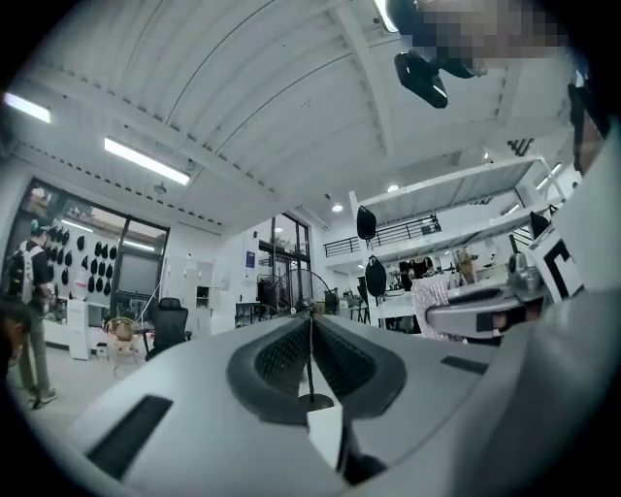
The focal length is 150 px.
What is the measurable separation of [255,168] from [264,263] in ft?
9.58

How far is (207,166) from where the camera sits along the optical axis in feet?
4.80

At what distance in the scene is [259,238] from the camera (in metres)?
4.27

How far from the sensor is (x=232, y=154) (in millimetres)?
1600

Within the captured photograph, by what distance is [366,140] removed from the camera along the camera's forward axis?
5.076 ft

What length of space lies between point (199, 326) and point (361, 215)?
3.08 m

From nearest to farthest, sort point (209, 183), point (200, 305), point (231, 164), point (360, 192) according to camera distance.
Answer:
1. point (231, 164)
2. point (209, 183)
3. point (200, 305)
4. point (360, 192)

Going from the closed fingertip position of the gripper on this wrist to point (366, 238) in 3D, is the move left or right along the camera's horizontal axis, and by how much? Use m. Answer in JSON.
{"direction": "right", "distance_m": 0.412}

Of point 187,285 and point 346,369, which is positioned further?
point 187,285

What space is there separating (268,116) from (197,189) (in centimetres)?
170.9

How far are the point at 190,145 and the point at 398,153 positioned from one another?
2592mm

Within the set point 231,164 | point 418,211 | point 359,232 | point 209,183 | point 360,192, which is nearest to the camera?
point 359,232

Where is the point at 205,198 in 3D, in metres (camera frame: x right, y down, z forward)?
(-1.900, -0.850, 2.271)

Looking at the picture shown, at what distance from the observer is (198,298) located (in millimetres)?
2233

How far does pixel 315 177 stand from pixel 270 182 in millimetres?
730

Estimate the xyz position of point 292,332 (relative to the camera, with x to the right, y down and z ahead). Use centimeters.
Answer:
(-1.1, 5.4, 8.2)

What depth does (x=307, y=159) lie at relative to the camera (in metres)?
1.84

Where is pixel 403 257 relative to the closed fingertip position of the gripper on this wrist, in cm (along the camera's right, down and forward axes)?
(93.9, 7.5, 122.4)

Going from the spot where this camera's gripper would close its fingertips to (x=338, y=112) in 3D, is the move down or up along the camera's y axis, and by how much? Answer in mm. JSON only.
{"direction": "up", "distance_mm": 1467}

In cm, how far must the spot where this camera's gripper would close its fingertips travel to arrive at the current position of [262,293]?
404.0

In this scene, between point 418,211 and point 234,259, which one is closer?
point 418,211

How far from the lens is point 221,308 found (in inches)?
98.81

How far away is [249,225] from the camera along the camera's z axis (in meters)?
2.96

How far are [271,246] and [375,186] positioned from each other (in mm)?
3367

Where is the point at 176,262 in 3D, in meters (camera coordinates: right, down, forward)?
(-2.324, 0.306, 2.018)

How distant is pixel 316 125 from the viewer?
54.19 inches
